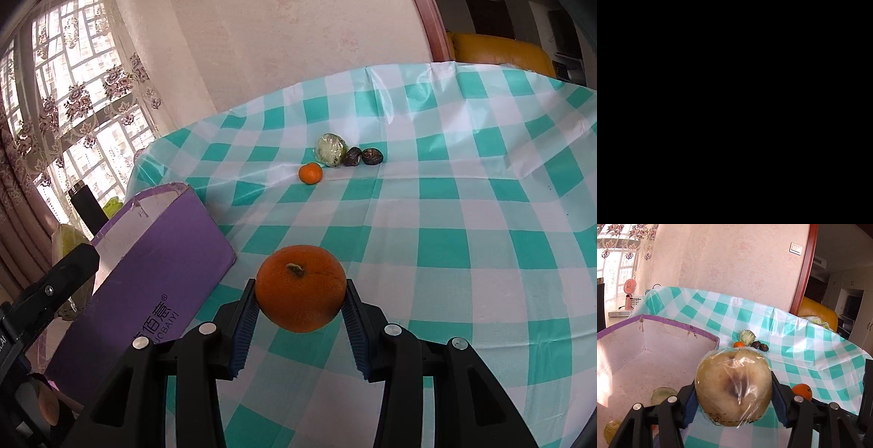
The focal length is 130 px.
Give me the range from the camera to the plastic-wrapped pear @ (733, 390). 84mm
For this image, determine the depth of pixel (661, 266). 741mm
Can you estimate how far the plastic-wrapped pear @ (733, 390) is from pixel (822, 396)? 397mm
Depth reading at pixel (739, 268)? 865mm
Can you tell how far pixel (822, 396) is from the camera? 313mm
What distance separates pixel (651, 291) from the camera? 314mm
Is the gap between the camera and pixel (702, 319) smaller than 1000mm? yes
Calculate the distance from pixel (676, 307) to pixel (739, 268). 645mm
